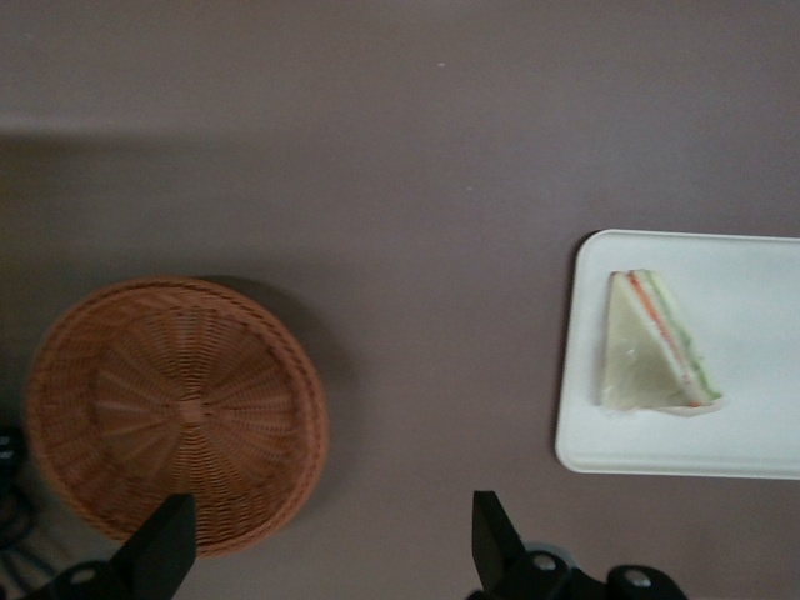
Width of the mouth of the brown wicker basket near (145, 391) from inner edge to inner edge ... 27.3 centimeters
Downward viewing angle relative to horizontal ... 81 degrees
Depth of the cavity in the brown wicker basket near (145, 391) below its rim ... 4.2 centimeters
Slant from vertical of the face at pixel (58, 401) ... 39 degrees
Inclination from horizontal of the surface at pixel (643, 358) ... 83 degrees
